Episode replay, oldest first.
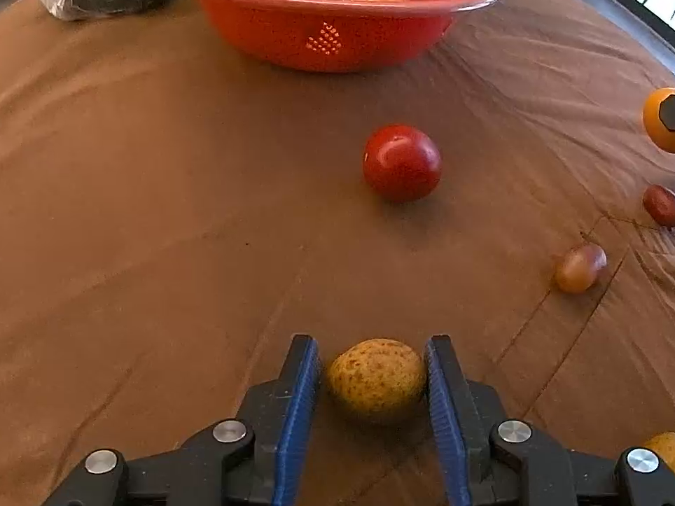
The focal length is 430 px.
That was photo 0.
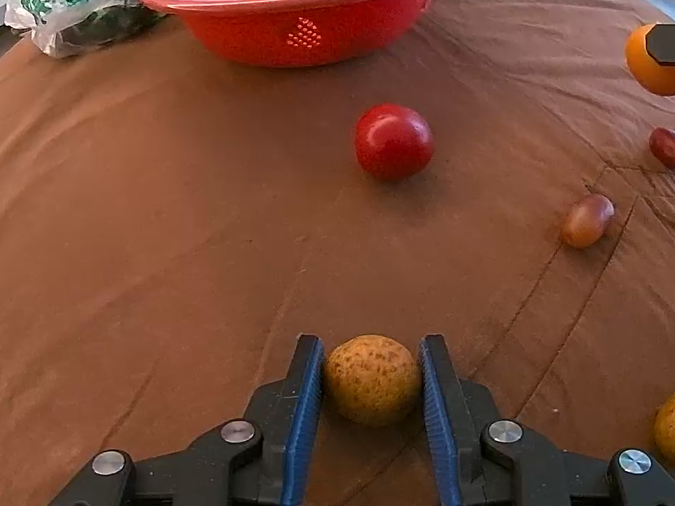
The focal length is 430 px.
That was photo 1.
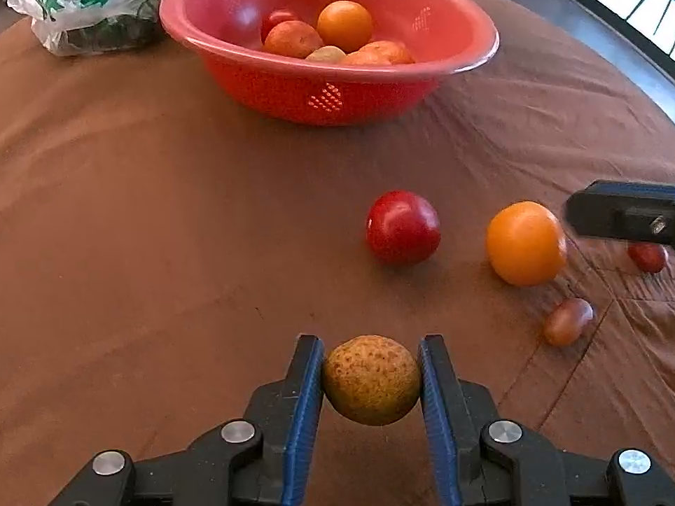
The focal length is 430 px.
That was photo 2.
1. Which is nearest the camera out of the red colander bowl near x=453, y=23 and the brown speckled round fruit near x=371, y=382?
The brown speckled round fruit is closer.
